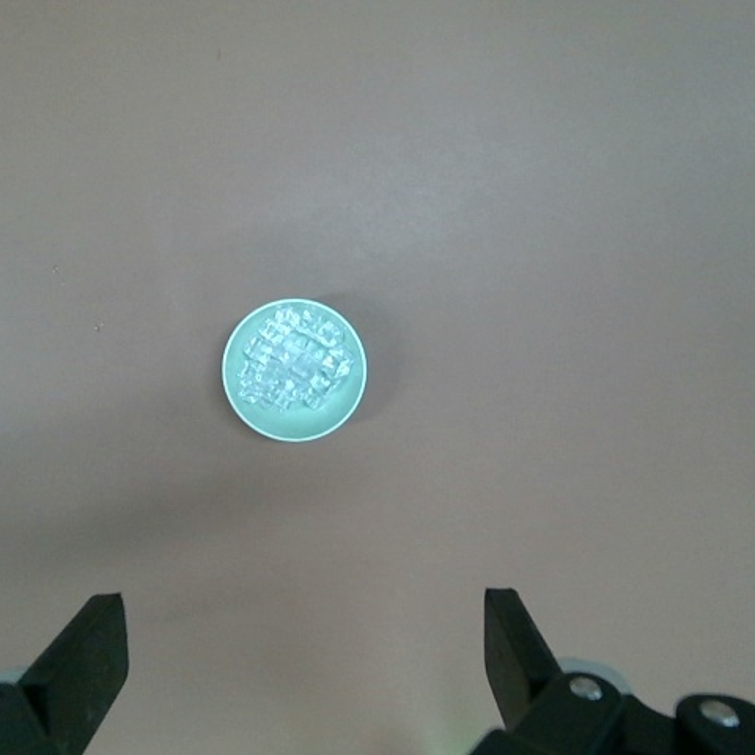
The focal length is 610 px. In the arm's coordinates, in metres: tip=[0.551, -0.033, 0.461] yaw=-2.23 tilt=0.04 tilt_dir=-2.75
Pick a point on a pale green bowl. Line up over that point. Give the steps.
Pale green bowl: pixel (302, 423)
Where the gripper would land: (315, 381)
Offset right in the picture ≈ -0.013 m
Offset up in the picture ≈ -0.040 m
Picture right, in the arm's axes = (cos(yaw), sin(yaw)) = (cos(-2.23), sin(-2.23)) = (-0.612, -0.790)
Picture up, in the arm's axes = (-sin(yaw), cos(yaw)) = (0.790, -0.612)
Move = offset right · picture right + offset up · picture up = -0.013 · (-0.612, -0.790) + (-0.040) · (0.790, -0.612) = (-0.024, 0.035) m
New position = tip + move = (0.551, -0.033) + (-0.024, 0.035) = (0.527, 0.002) m
Length of the move = √((-0.024)² + 0.035²) = 0.042 m
Lined up to begin with (within 0.02 m)? 0.042 ≥ 0.02, so no
